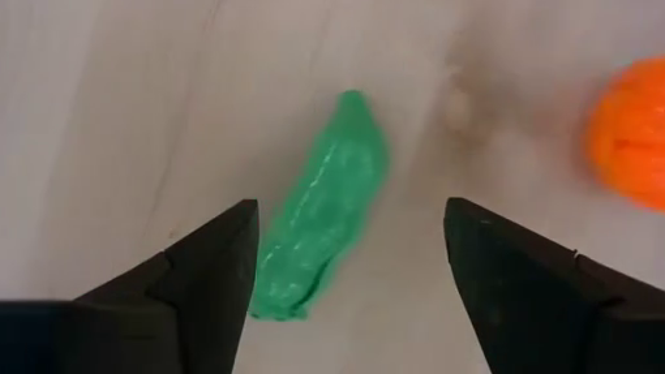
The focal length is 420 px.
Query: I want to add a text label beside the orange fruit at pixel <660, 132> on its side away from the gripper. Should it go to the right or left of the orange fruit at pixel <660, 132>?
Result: right
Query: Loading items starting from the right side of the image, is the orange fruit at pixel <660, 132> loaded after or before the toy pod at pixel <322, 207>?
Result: before
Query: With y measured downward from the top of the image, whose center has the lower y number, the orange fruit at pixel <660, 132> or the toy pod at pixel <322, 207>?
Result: the orange fruit
